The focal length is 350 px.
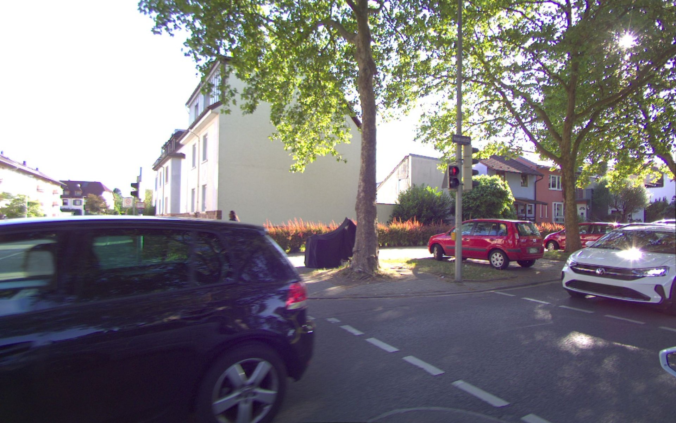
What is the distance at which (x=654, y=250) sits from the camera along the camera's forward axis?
20.3 ft

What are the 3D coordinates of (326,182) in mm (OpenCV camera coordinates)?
(-924, -1975, 22718)

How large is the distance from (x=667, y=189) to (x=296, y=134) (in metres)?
57.6

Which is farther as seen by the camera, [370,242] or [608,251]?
[370,242]

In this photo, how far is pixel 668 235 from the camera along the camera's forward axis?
23.2ft

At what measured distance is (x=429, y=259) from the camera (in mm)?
11088

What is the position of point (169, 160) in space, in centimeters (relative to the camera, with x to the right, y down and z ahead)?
(-1596, -484, 3238)

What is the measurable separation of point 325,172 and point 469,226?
12.5 meters

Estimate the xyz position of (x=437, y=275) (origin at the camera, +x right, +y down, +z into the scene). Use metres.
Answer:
(2.46, 1.50, 8.82)

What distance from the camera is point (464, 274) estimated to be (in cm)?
873

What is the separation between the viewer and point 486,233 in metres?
11.1

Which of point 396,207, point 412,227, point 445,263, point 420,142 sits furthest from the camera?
point 396,207

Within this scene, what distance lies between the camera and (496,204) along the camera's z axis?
24.3 m

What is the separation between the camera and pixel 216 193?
1879cm

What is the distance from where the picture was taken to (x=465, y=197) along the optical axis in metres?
24.3

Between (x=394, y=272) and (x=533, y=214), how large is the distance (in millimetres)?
31204

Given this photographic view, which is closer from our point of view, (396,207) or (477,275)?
(477,275)

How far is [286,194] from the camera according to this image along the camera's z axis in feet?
69.2

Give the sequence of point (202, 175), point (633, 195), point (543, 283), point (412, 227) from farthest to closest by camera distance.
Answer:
1. point (633, 195)
2. point (202, 175)
3. point (412, 227)
4. point (543, 283)

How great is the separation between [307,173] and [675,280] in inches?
712

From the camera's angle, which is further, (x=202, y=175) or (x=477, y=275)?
(x=202, y=175)

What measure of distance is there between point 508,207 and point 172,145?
30.2 metres

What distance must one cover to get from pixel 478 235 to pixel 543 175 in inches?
1152
